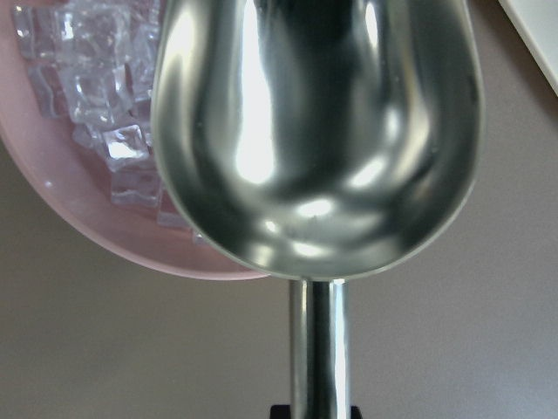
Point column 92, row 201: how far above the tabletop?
76 millimeters
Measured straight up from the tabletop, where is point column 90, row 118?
72 millimeters
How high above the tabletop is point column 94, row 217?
82 millimeters
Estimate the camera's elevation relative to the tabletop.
270 millimeters
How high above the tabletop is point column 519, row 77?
0 millimeters
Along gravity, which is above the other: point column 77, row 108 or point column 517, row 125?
point column 77, row 108
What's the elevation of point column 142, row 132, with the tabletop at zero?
68 millimeters
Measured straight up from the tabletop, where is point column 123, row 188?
64 millimeters
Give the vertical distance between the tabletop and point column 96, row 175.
66 millimeters
